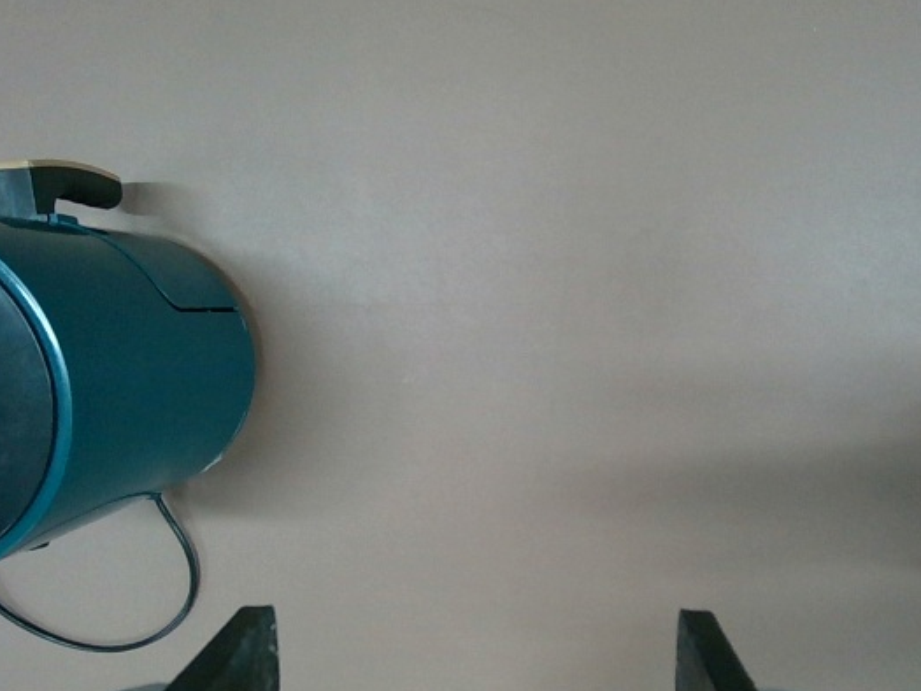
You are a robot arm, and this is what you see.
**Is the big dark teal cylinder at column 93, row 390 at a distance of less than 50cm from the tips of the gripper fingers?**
yes

